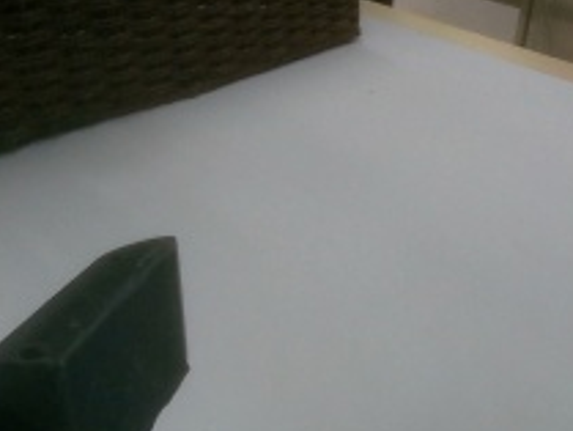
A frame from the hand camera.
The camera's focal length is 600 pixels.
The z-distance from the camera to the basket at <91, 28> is 387 mm.
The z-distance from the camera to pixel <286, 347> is 246 mm.
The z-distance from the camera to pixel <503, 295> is 262 mm.
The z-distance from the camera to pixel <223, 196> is 341 mm.
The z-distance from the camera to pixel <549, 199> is 324 mm.
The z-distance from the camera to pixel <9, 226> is 324 mm.
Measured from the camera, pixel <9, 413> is 69 mm away.
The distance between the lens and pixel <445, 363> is 233 mm.
